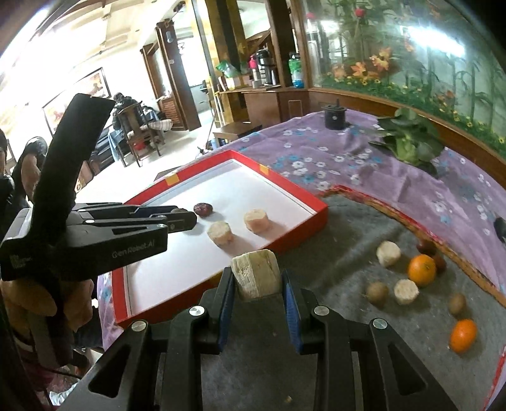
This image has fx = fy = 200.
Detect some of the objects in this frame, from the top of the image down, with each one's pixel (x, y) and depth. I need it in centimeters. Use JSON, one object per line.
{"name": "black cylindrical container", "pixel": [265, 62], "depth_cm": 133.9}
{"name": "pink bottle", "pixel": [253, 64], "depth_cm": 145.8}
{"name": "black cylindrical container", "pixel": [335, 117], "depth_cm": 43.2}
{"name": "wooden stool", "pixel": [233, 131], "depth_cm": 141.4}
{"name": "wooden chair", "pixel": [135, 133], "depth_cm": 231.7}

